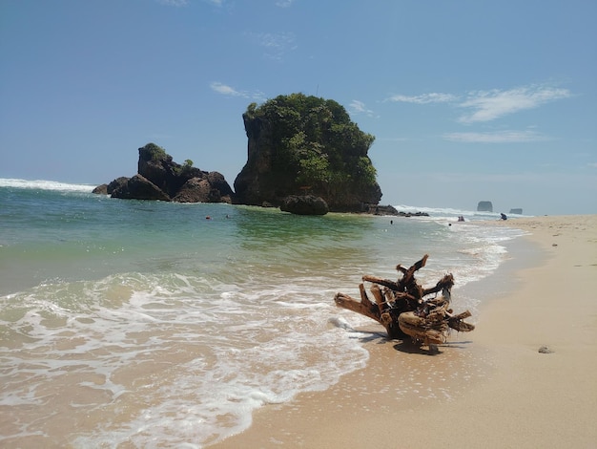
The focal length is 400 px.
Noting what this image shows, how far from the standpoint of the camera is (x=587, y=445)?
286cm

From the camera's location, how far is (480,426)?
3.17 meters

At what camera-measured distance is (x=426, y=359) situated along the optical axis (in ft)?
15.8

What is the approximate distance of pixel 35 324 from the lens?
18.7 ft

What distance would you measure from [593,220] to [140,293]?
4237 centimetres

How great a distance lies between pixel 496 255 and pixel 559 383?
13455mm

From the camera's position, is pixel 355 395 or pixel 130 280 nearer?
pixel 355 395

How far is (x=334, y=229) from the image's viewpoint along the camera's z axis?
1055 inches

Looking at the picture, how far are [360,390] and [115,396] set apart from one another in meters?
2.32

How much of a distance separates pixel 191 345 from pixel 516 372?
12.6 feet

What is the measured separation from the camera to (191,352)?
16.1ft

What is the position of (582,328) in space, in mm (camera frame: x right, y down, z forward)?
(4141, 1510, 5805)

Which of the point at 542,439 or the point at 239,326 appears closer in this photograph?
the point at 542,439

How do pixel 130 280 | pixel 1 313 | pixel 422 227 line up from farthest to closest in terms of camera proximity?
pixel 422 227 > pixel 130 280 > pixel 1 313

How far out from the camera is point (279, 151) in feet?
209

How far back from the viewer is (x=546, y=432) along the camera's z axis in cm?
305

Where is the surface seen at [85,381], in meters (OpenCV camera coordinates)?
(-2.16, 1.59, 4.04)

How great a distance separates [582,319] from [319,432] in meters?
5.30

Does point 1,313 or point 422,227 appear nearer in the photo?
point 1,313

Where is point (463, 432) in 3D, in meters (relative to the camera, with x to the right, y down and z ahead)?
(1.29, 1.61, 3.09)

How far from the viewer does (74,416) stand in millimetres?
3350

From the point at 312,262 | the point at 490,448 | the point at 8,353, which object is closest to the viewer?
the point at 490,448

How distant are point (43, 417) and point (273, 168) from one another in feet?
203
